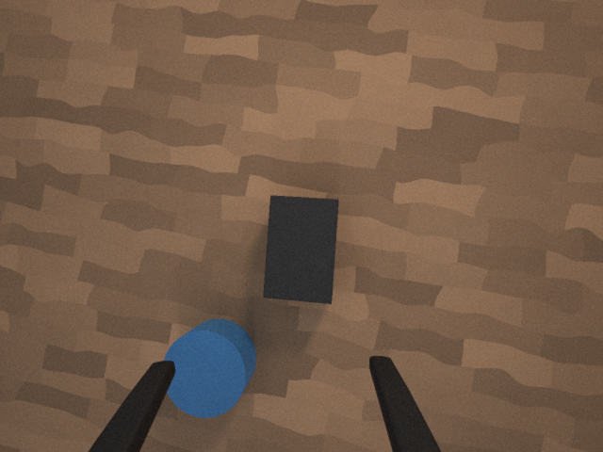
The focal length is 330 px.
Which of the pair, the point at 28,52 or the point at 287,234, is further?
the point at 28,52

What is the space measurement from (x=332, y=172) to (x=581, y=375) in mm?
225

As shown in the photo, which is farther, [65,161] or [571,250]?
[65,161]

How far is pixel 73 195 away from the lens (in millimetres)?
274

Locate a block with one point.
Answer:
(301, 249)

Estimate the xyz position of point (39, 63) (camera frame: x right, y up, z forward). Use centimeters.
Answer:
(-22.4, 13.9, 28.0)

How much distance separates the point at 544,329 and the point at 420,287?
8.8 cm

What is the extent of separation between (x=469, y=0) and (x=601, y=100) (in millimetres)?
117

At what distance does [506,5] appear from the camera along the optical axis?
23.9 centimetres

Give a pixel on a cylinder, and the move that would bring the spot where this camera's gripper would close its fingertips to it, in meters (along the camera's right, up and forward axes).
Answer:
[211, 367], offset (-0.052, -0.050, 0.113)

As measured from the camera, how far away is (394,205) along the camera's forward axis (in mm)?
245

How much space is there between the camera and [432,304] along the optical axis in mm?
240

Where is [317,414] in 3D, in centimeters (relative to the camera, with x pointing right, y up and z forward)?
(1.2, -14.3, 24.7)

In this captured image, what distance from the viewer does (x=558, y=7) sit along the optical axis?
0.771 ft

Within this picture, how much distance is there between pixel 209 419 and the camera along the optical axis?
0.842ft

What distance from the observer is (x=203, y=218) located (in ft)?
0.85

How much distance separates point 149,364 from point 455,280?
0.25m

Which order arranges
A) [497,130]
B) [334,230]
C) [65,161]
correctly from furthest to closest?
1. [65,161]
2. [497,130]
3. [334,230]

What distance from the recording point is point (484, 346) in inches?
9.27
